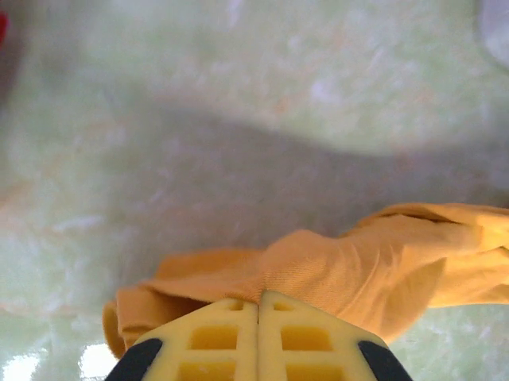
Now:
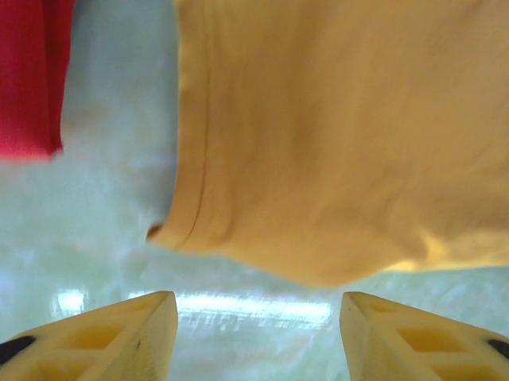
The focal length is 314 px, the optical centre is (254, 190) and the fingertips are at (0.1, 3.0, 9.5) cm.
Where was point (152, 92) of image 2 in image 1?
[71, 166]
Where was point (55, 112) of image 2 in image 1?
out of view
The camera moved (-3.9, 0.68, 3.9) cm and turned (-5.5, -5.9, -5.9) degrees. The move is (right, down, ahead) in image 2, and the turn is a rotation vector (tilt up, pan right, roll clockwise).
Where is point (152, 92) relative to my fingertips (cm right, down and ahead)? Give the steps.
Same point in image 1: (71, 166)
Lens distortion: small
Corrected for the turn = (71, 166) rotated by (5.5, 5.9, 5.9) degrees = (114, 121)
Parallax in x = 114 - 152 = -38 px
Pixels from centre = 114 - 254 = -140 px
Depth = (focal length * move right - pixels from centre * move ahead) / parallax = (314 * (-3.9) - (-140) * 3.9) / (-38) = (-1224.6 - (-546)) / (-38) = -678.6 / (-38) = 17.9 cm
Right of the camera = (x - centre x) * depth / focal length = (152 - 254) * 17.9 / 314 = -5.8 cm
Down from the camera = (y - centre y) * depth / focal length = (92 - 190) * 17.9 / 314 = -5.6 cm
Offset = (right, down, depth) - fingertips = (-5.8, -5.6, 17.9) - (0.1, 3.0, 9.5) = (-5.9, -8.6, 8.4) cm
Between the fingers? no
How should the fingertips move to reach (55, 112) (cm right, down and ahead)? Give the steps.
Same point in image 1: out of view, so can't triangulate
Estimated depth ≈ 13.7 cm
Right of the camera ≈ -8.8 cm
Down from the camera ≈ -3.5 cm
Offset = (right, down, depth) - fingertips = (-8.8, -3.5, 13.7) - (0.1, 3.0, 9.5) = (-8.9, -6.5, 4.2) cm
Between the fingers? no
